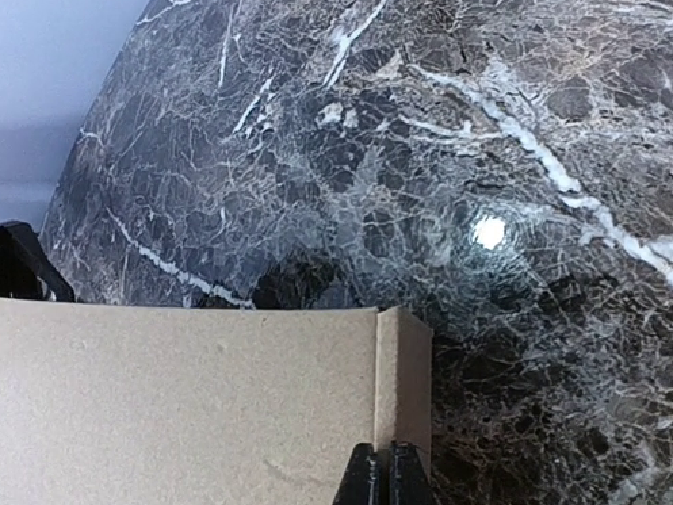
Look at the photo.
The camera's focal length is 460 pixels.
Report fingertip-to-cardboard at (136, 428) range.

7.3cm

